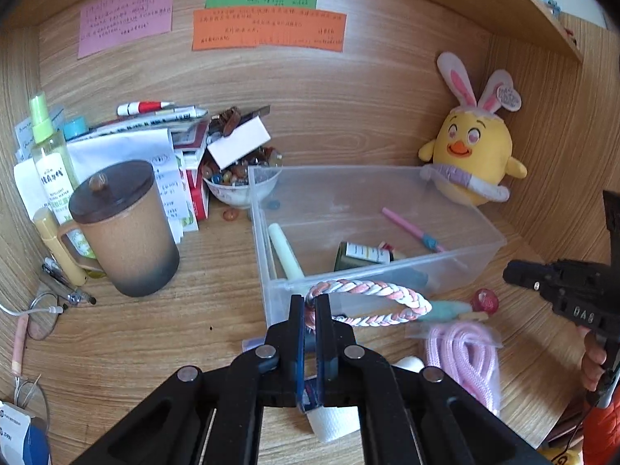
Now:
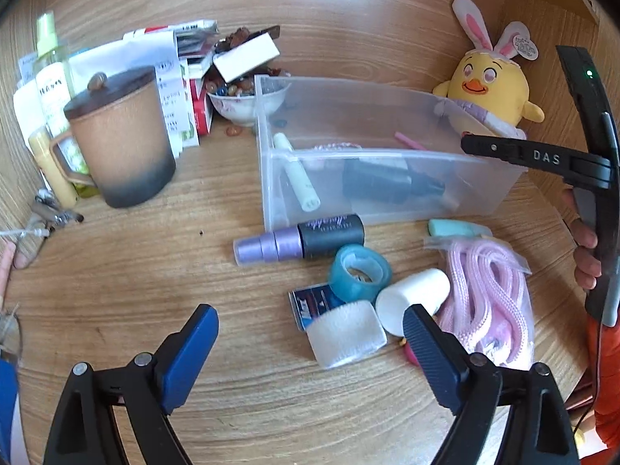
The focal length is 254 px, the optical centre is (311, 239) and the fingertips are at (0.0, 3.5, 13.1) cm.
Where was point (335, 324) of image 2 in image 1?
[328, 415]
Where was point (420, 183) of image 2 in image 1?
[404, 276]
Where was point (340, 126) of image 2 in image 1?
[330, 206]
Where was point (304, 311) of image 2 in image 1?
[304, 398]
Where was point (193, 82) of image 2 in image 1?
[189, 172]
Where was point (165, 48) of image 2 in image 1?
[160, 144]
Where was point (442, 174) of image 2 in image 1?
[424, 267]
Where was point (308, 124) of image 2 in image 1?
[300, 205]
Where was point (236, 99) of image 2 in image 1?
[231, 188]
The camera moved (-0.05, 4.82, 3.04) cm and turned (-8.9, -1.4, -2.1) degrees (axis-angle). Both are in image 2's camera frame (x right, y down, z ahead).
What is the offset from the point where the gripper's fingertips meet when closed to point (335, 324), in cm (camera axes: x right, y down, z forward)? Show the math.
Same point in image 1: (328, 415)
Lens distortion: too large to triangulate
Depth by eye ≈ 11.6 cm
Right of the camera = (x - centre x) · depth / focal length = (335 - 311) · 11.6 / 254 = 1.1 cm
Down from the camera = (y - centre y) · depth / focal length = (324 - 239) · 11.6 / 254 = 3.9 cm
Offset = (right, down, depth) - fingertips = (1.1, 3.9, 11.6) - (0.0, 3.5, 13.1) = (1.1, 0.4, -1.5) cm
Is that point where the fingertips would close? yes
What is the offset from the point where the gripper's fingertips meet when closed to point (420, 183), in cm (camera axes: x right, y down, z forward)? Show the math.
Same point in image 1: (404, 276)
Lens distortion: too large to triangulate
Depth by eye ≈ 17.2 cm
Right of the camera ≈ 8.1 cm
Down from the camera ≈ -4.1 cm
Offset = (right, down, depth) - fingertips = (8.1, -4.1, 17.2) - (0.0, 3.5, 13.1) = (8.1, -7.6, 4.1) cm
Is that point where the fingertips would close? no
